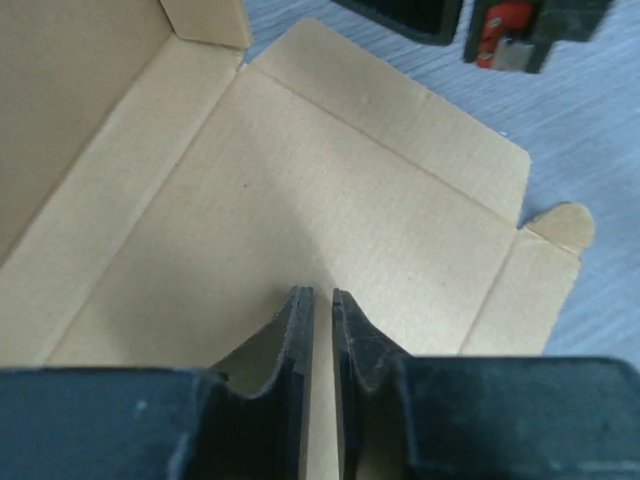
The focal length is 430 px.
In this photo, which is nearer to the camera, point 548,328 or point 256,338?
point 256,338

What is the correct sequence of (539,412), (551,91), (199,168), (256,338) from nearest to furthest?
(539,412) < (256,338) < (199,168) < (551,91)

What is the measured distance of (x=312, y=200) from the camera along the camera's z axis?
166 millimetres

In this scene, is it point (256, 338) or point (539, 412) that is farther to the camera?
point (256, 338)

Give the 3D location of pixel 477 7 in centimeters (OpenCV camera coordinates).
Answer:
(3.1, -4.5, 8.2)

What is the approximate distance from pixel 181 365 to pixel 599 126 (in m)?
0.203

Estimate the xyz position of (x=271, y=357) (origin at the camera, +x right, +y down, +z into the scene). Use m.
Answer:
(-0.010, 0.024, 0.087)

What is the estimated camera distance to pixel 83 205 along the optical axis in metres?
0.156

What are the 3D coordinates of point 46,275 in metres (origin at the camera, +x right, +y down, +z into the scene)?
(-0.097, 0.013, 0.152)

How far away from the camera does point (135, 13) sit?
14.7 centimetres

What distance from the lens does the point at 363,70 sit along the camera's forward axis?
0.176 m

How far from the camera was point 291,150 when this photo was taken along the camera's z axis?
16.8cm

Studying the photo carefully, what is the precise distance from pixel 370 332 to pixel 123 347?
0.097 metres

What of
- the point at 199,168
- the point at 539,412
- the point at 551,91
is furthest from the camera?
the point at 551,91

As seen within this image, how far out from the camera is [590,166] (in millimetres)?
184

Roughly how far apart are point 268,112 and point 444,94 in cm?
7.5

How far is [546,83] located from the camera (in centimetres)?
18.6

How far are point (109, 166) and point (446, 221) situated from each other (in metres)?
0.131

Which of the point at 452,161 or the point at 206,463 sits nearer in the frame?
the point at 206,463

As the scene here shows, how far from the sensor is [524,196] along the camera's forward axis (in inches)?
7.01

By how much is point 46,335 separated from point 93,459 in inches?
5.68

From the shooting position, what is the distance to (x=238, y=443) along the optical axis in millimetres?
50
